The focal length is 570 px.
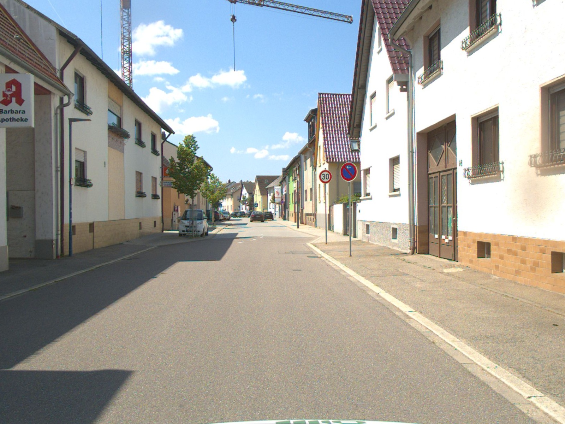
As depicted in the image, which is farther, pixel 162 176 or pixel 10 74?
pixel 162 176

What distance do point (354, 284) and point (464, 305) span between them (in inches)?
134

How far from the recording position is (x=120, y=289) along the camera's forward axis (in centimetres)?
1150

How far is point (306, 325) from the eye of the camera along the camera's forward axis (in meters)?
7.77

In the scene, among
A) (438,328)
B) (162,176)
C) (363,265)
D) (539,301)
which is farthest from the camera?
(162,176)

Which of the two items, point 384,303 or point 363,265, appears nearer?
point 384,303

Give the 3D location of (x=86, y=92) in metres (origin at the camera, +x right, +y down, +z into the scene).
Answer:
(-7.54, -4.39, 21.99)

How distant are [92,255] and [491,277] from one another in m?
13.7

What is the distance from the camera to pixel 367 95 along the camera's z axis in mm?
25410

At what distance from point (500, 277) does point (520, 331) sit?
4996 mm

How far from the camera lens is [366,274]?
13.6 m

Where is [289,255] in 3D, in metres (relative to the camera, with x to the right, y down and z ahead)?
(0.23, 1.46, 20.04)

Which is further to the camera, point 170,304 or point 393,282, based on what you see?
point 393,282

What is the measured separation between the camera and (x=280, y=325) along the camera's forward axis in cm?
766

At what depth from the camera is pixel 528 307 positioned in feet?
27.8

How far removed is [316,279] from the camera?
1288 cm

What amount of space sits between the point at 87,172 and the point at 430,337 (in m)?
17.9

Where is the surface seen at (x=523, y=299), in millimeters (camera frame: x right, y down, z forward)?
(3907, 1345, 9197)

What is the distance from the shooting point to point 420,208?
1778cm

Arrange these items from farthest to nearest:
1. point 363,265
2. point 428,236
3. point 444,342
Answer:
point 428,236 → point 363,265 → point 444,342

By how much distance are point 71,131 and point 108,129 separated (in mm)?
5976

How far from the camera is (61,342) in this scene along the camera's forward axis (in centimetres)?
677

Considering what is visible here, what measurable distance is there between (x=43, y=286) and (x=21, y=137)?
778 centimetres
